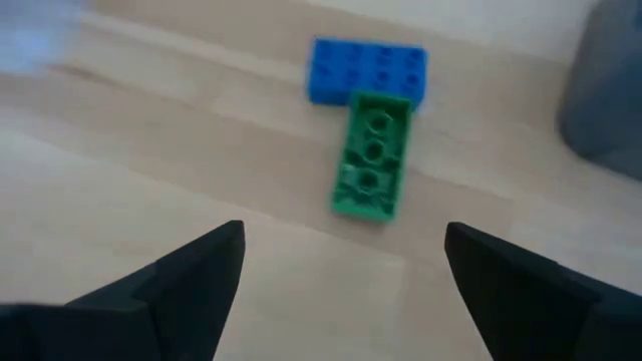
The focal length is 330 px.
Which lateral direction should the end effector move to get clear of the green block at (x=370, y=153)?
Left.
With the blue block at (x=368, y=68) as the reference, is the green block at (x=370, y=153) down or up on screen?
Down.
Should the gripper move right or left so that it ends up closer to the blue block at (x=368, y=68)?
Right.
